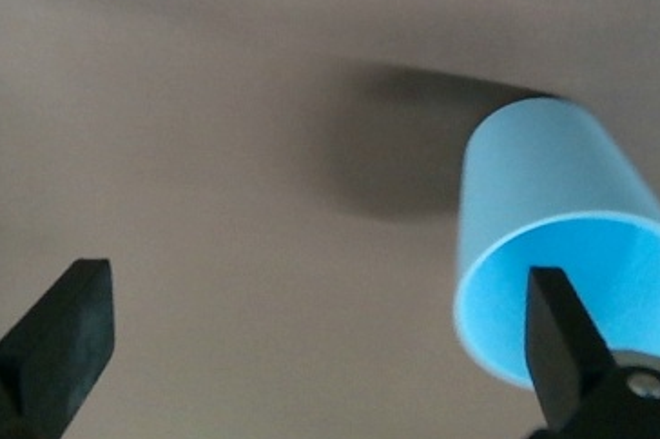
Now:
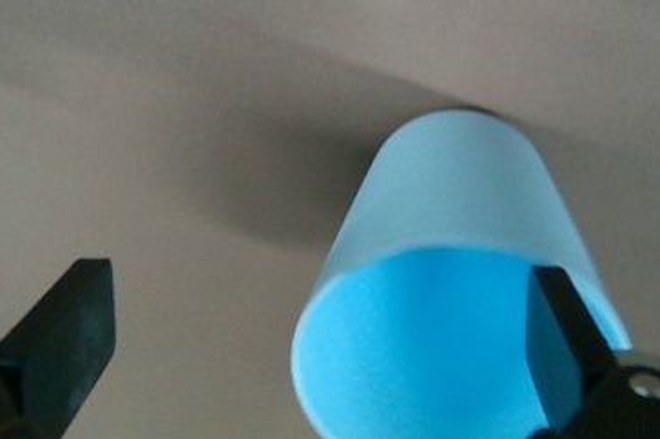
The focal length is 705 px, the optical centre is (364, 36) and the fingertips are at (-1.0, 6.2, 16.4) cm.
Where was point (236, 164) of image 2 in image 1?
[350, 158]
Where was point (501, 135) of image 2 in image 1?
[565, 115]
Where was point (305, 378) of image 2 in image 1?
[480, 341]
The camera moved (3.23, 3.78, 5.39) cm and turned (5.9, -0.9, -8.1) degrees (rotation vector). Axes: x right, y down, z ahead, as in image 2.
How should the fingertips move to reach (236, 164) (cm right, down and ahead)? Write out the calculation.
Same point in image 1: (350, 158)
Lens distortion: small
With the camera's turn undone = (350, 158) rotated by (-5.9, 0.9, 8.1) degrees = (338, 232)
Parallax in x = 338 - 236 = 102 px
Pixels from centre = 338 - 364 = -26 px
Depth = (focal length * move right - pixels from centre * move ahead) / parallax = (705 * 3.23 - (-26) * 5.39) / 102 = (2277.15 - (-140.14)) / 102 = 2417.29 / 102 = 23.7 cm
Right of the camera = (x - centre x) * depth / focal length = (236 - 364) * 23.7 / 705 = -4.3 cm
Down from the camera = (y - centre y) * depth / focal length = (164 - 36) * 23.7 / 705 = 4.3 cm
From the fingertips = (right, down, depth) - fingertips = (-4.3, 4.3, 23.7) - (-1.0, 6.2, 16.4) = (-3.3, -1.9, 7.3) cm
Between the fingers? no
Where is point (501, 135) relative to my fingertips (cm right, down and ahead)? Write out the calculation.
Same point in image 1: (565, 115)
Lens distortion: small
With the camera's turn undone = (565, 115) rotated by (-5.9, 0.9, 8.1) degrees = (562, 219)
Parallax in y = 219 - 135 = 84 px
Pixels from centre = 219 - 36 = 183 px
Depth = (focal length * move down - pixels from centre * move ahead) / parallax = (705 * 3.78 - 183 * 5.39) / 84 = (2664.9 - 986.37) / 84 = 1678.53 / 84 = 20.0 cm
Right of the camera = (x - centre x) * depth / focal length = (501 - 364) * 20.0 / 705 = 3.9 cm
Down from the camera = (y - centre y) * depth / focal length = (135 - 36) * 20.0 / 705 = 2.8 cm
From the fingertips = (right, down, depth) - fingertips = (3.9, 2.8, 20.0) - (-1.0, 6.2, 16.4) = (4.9, -3.4, 3.6) cm
Between the fingers? no
